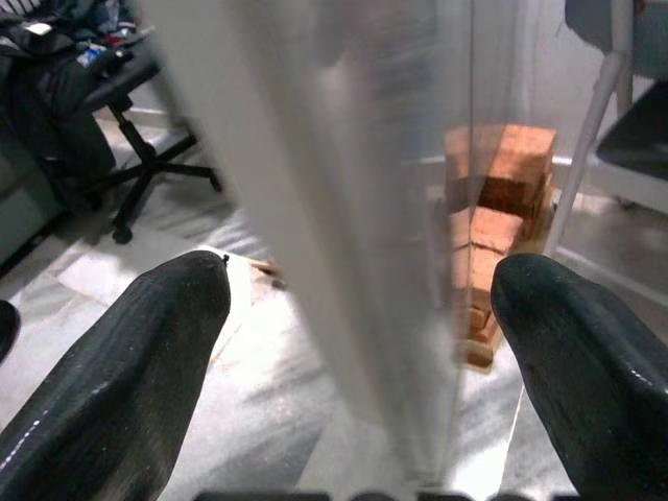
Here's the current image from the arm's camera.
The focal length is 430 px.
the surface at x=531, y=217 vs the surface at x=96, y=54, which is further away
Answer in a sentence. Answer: Between the surface at x=531, y=217 and the surface at x=96, y=54, the more distant from the lens is the surface at x=96, y=54.
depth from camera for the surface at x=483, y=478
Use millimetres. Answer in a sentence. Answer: In camera coordinates, the surface at x=483, y=478 has a depth of 704 mm.
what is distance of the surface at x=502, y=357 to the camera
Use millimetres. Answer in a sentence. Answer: The surface at x=502, y=357 has a depth from the camera of 828 mm.
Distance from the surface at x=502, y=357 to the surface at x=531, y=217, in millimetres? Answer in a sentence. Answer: The straight-line distance between the surface at x=531, y=217 and the surface at x=502, y=357 is 304 mm.
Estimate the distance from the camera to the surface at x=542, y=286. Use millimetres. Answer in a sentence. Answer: The camera is separated from the surface at x=542, y=286 by 82 mm.
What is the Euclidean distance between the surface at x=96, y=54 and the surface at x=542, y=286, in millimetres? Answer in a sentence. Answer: A string stretched from the surface at x=96, y=54 to the surface at x=542, y=286 would measure 1258 mm.
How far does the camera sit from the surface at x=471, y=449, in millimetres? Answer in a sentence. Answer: Seen from the camera, the surface at x=471, y=449 lies at a depth of 737 mm.
